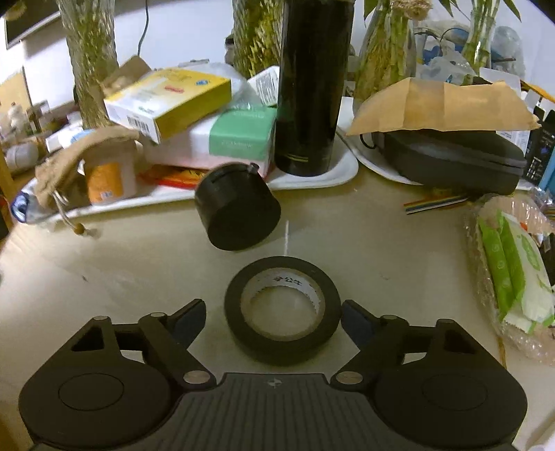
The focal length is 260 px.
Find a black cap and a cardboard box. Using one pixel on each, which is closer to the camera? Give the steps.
Black cap: pixel (238, 209), depth ≈ 17.2 cm
Cardboard box: pixel (166, 101), depth ≈ 19.8 cm
Comparison: 17.2 < 19.8
Closer: black cap
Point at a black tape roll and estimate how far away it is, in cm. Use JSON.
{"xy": [299, 274], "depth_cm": 17.0}
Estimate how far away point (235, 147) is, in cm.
22.9
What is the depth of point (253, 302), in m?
0.174
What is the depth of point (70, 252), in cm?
19.6
